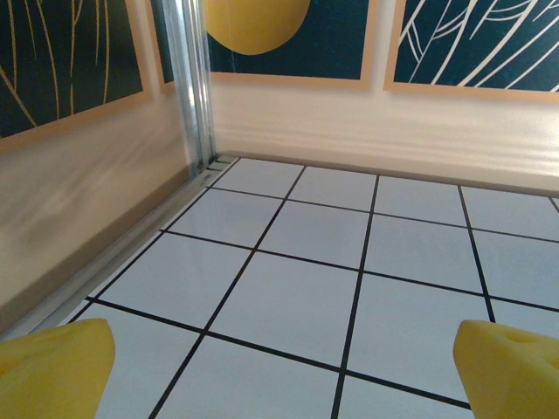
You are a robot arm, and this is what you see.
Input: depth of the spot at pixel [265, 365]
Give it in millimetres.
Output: The camera is 225 millimetres from the spot at pixel [265, 365].
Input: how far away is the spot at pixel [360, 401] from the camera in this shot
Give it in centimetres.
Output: Somewhere near 20.4 centimetres.
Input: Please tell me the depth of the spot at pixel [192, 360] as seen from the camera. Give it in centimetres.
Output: Around 22.8 centimetres.
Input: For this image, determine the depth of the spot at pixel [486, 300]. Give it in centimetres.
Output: It's about 27.1 centimetres away.
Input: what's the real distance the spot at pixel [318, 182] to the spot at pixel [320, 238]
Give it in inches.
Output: 4.9 inches
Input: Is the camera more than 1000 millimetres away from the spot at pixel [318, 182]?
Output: No.
